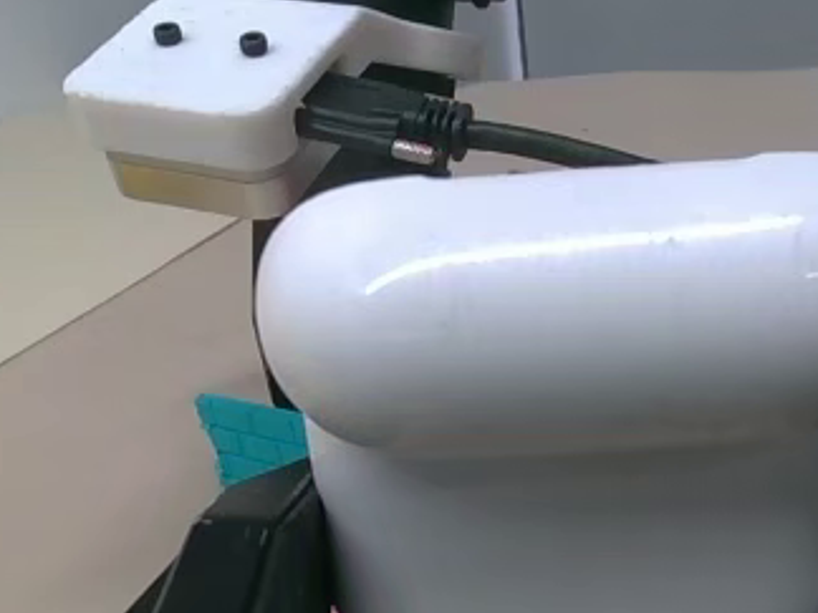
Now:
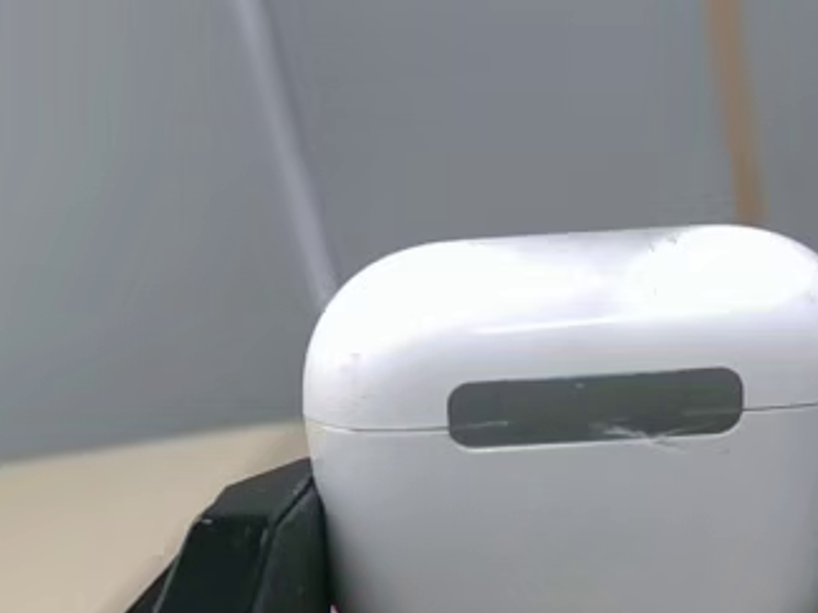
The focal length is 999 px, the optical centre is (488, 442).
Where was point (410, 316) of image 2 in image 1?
moved
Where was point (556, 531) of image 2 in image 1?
moved
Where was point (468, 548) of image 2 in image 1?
moved
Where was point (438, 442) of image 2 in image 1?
moved
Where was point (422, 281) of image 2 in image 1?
moved
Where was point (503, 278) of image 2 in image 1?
moved
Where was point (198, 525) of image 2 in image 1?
on the gripper
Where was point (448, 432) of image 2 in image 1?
moved
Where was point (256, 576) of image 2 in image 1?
on the gripper
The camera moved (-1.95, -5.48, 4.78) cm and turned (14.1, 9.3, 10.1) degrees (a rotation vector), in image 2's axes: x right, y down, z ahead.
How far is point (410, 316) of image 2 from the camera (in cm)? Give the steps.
Match in image 1: it moved, so can't triangulate
Depth by eye ≈ 8.4 cm
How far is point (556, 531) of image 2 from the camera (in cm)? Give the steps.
Match in image 1: it moved, so can't triangulate
Depth by eye ≈ 8.7 cm
